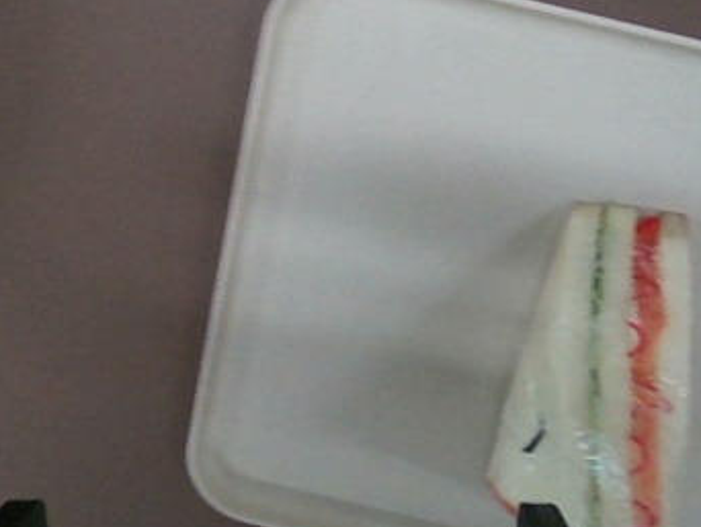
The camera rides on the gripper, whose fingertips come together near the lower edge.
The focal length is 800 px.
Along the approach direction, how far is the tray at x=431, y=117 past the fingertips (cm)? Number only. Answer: 18.4
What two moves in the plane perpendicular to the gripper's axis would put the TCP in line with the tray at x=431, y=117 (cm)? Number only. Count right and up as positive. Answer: (4.8, 8.1)
